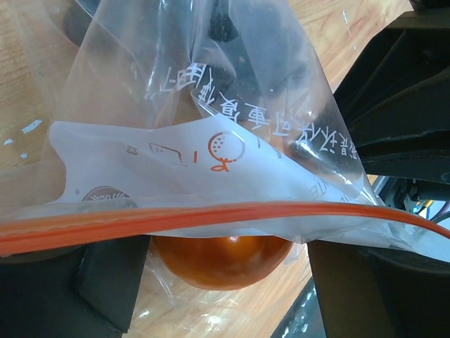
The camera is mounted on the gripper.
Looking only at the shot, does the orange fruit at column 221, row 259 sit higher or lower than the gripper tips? lower
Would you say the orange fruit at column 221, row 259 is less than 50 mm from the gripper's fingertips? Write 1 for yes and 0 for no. 1
